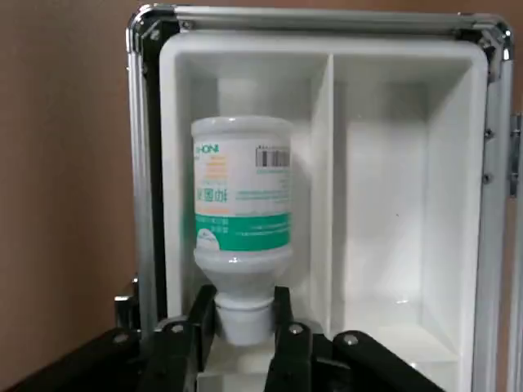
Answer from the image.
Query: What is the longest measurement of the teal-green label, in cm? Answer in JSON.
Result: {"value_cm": 3.9}
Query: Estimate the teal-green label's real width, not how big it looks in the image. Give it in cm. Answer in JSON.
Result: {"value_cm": 1.3}
